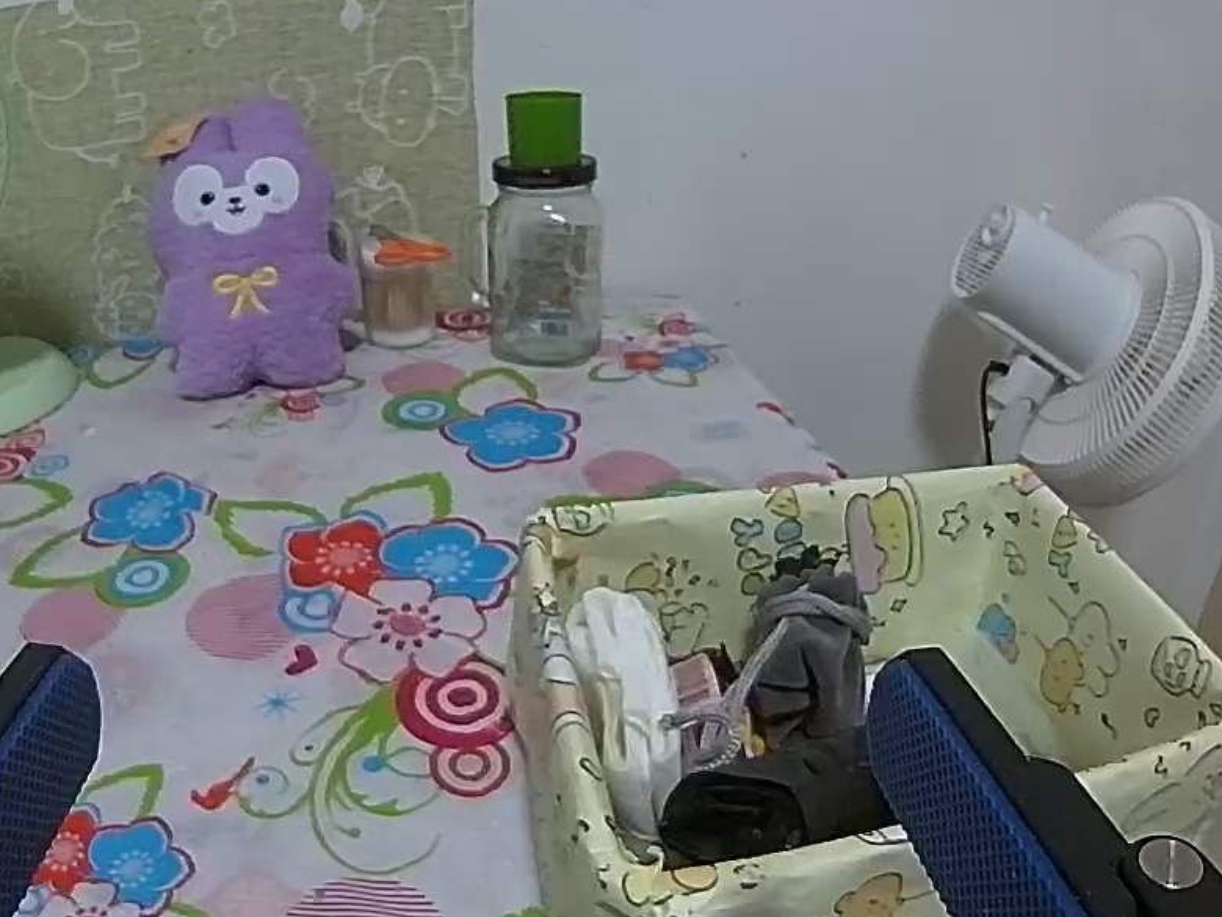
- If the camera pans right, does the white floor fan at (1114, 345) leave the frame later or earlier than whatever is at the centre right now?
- Later.
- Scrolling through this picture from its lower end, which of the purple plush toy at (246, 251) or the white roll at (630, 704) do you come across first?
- The white roll.
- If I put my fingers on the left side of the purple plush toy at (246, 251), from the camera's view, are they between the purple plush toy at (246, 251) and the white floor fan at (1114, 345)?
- No.
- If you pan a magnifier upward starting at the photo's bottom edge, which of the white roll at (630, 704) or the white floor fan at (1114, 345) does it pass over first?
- The white roll.
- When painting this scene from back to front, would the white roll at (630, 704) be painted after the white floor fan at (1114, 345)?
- Yes.
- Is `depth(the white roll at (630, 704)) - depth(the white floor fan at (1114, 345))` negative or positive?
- Negative.
